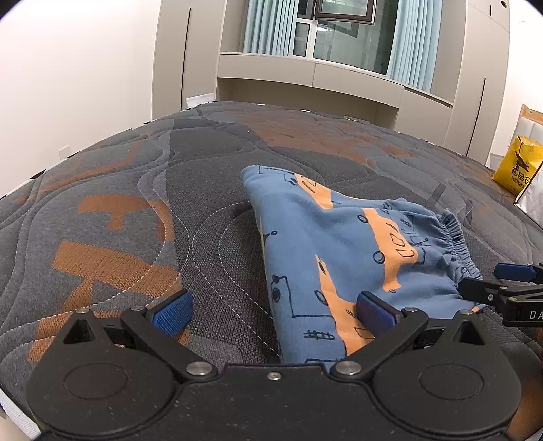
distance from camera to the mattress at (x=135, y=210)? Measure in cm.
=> ~23.7cm.
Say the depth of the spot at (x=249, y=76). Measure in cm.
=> ~154.4cm.
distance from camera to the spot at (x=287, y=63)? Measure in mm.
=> ~1478mm.
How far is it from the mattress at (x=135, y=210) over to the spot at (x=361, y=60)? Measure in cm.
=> ~267.2cm.
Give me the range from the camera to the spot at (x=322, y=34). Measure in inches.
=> ~73.1in.
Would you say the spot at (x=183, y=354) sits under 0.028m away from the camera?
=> No.
